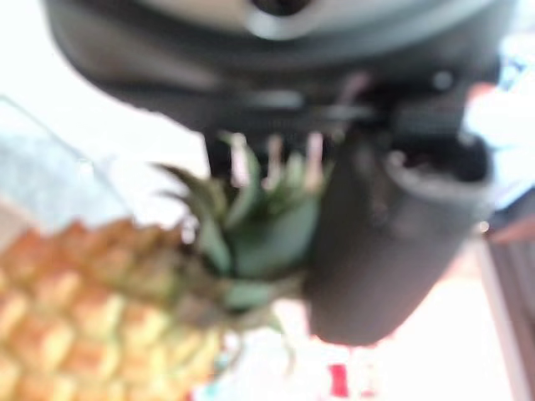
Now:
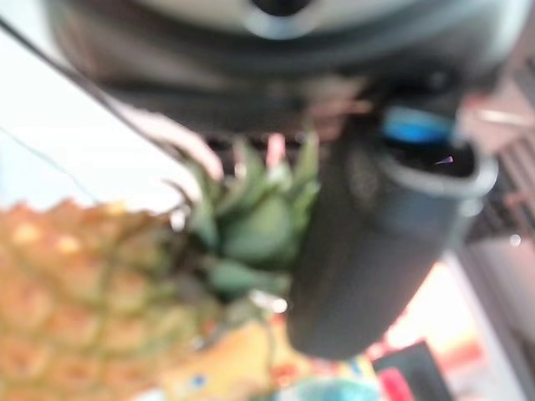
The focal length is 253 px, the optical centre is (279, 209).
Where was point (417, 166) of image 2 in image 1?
on the gripper
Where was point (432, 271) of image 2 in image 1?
on the gripper
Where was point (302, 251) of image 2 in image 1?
on the gripper
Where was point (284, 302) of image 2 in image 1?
on the gripper
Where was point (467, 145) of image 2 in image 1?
on the gripper
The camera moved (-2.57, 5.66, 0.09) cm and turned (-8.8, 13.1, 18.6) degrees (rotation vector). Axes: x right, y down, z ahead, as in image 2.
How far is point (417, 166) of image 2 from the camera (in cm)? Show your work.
Same point in image 1: it moves with the camera, so can't triangulate
Estimated depth ≈ 5.4 cm
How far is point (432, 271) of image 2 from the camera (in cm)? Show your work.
Same point in image 1: it moves with the camera, so can't triangulate
Estimated depth ≈ 5.9 cm
